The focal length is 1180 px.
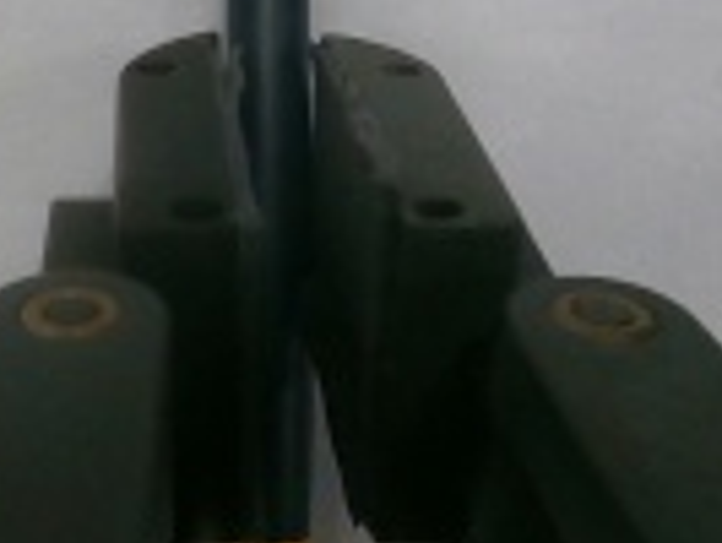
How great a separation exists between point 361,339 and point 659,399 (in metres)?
0.023

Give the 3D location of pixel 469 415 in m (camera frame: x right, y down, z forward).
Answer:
(0.008, 0.011, 0.089)

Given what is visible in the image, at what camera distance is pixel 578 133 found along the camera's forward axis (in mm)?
117

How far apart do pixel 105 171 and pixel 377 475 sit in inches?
1.55

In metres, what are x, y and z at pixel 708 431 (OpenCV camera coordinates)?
(0.020, 0.009, 0.072)

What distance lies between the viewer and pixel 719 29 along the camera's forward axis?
0.391ft

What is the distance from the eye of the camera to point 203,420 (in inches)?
3.47

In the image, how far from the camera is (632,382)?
2.99 inches

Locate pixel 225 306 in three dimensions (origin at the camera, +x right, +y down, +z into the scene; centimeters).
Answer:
(-1.0, 0.3, 8.5)

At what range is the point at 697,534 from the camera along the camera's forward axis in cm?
6.4

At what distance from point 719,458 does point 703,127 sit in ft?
0.186

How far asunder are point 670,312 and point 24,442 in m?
0.044

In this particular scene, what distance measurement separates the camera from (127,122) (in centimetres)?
9.2

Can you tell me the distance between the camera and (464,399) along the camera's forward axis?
8.8cm

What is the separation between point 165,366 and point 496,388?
2.3 centimetres

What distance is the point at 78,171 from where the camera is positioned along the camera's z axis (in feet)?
0.354

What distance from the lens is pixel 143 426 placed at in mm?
68
